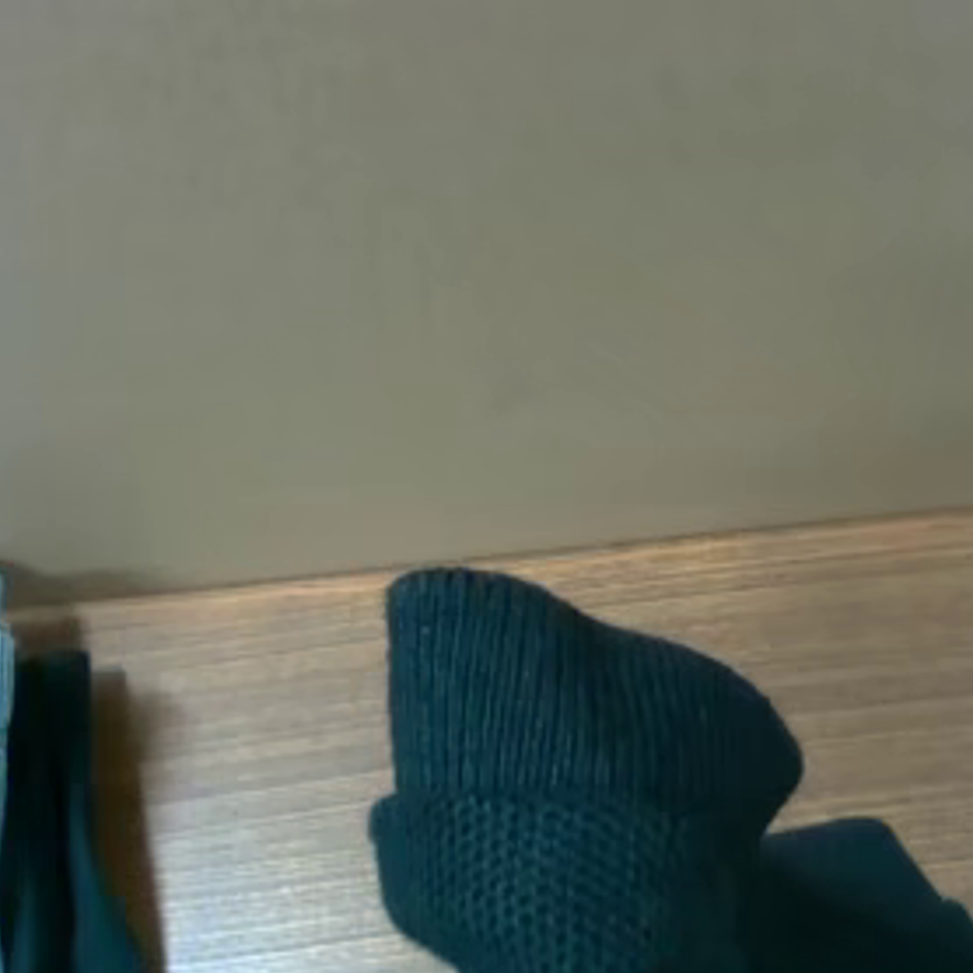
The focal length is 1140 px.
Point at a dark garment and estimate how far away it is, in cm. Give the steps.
Pixel: (64, 932)
Opposite edges: (5, 954), (138, 959)
Size in the image = √((138 − 5)² + (959 − 954)²) = 133 px
Actual size ≈ 4.8 cm
Distance from the camera = focal length × actual size ÷ size in the image = 1140 × 4.8 ÷ 133 = 41.1 cm
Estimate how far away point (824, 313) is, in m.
0.408
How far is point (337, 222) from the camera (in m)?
0.361
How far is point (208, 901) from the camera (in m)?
0.472
